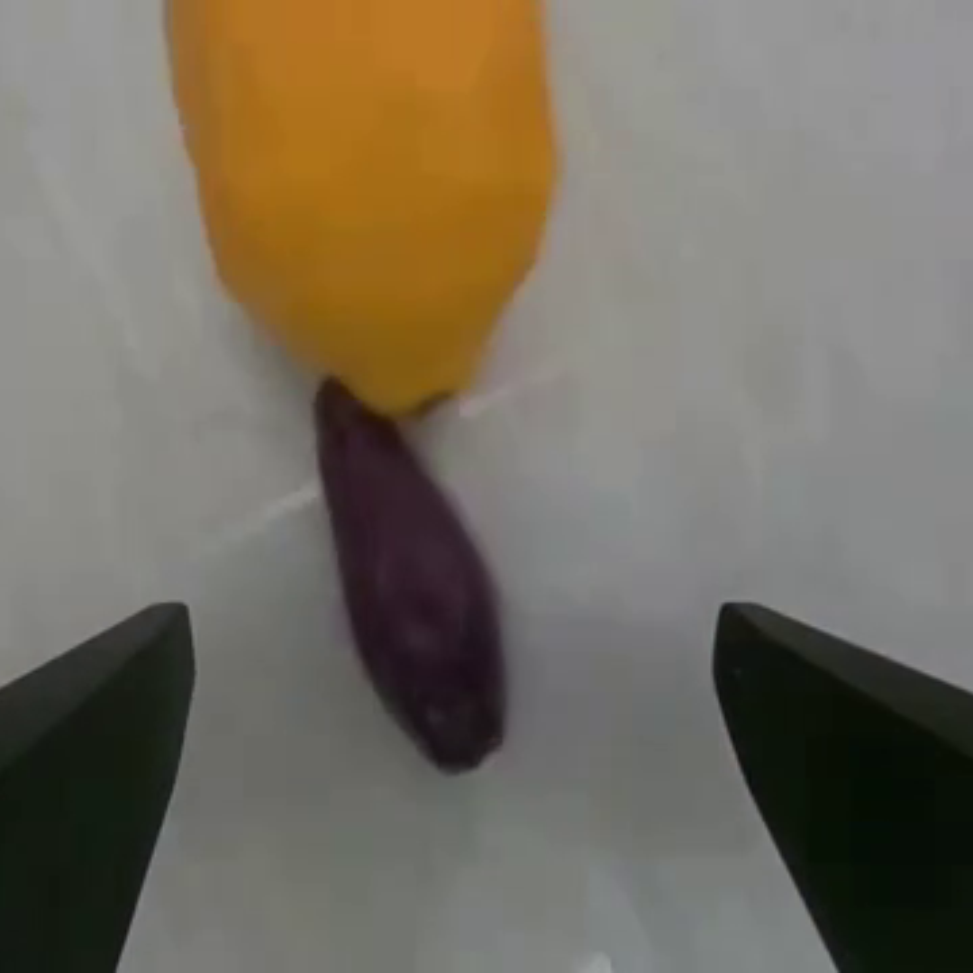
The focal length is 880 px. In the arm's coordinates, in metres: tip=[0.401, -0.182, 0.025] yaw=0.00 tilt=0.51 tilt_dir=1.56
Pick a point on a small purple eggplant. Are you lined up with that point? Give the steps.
Small purple eggplant: pixel (414, 579)
Where the gripper would land: (452, 639)
Gap right in the image ≈ -0.005 m
Gap up in the image ≈ 0.008 m
Image right, in the arm's axes = (cos(yaw), sin(yaw)) = (cos(0.00), sin(0.00)) = (1.000, 0.000)
Image up, in the arm's axes = (-sin(yaw), cos(yaw)) = (0.000, 1.000)
Move = gap right × image right + gap up × image up = -0.005 × (1.000, 0.000) + 0.008 × (0.000, 1.000) = (-0.005, 0.008) m
New position = tip + move = (0.401, -0.182) + (-0.005, 0.008) = (0.396, -0.174) m
Length of the move = √((-0.005)² + 0.008²) = 0.009 m
Lined up (within 0.02 m)? 0.009 < 0.02, so yes
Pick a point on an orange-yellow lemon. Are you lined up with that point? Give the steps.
Orange-yellow lemon: pixel (368, 190)
Where the gripper would land: (452, 639)
Gap right in the image ≈ -0.012 m
Gap up in the image ≈ 0.050 m
Image right, in the arm's axes = (cos(yaw), sin(yaw)) = (cos(0.00), sin(0.00)) = (1.000, 0.000)
Image up, in the arm's axes = (-sin(yaw), cos(yaw)) = (0.000, 1.000)
Move = gap right × image right + gap up × image up = -0.012 × (1.000, 0.000) + 0.050 × (0.000, 1.000) = (-0.012, 0.050) m
New position = tip + move = (0.401, -0.182) + (-0.012, 0.050) = (0.389, -0.132) m
Length of the move = √((-0.012)² + 0.050²) = 0.051 m
Lined up (within 0.02 m)? 0.051 ≥ 0.02, so no
